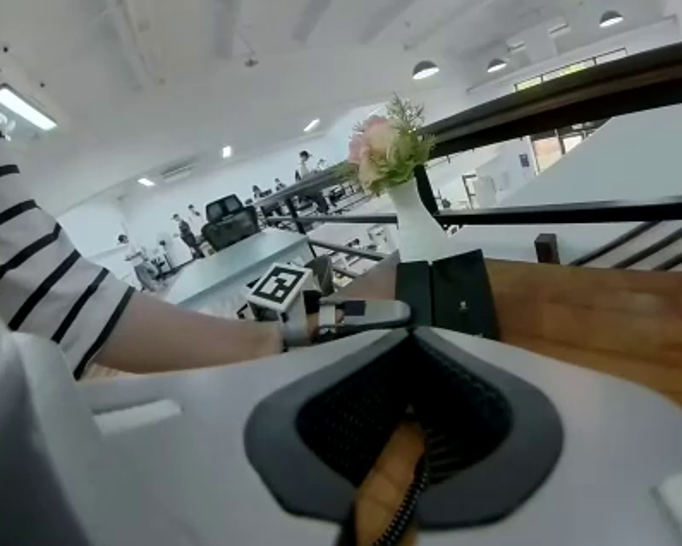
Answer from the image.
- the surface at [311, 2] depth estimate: 3.0 metres
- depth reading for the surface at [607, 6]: 1.6 metres
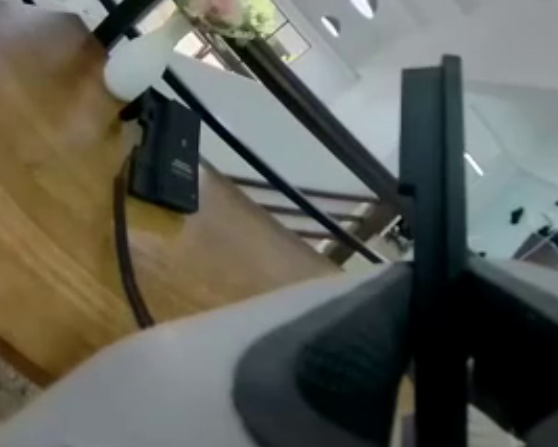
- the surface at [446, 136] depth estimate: 0.1 metres
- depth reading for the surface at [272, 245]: 1.0 metres
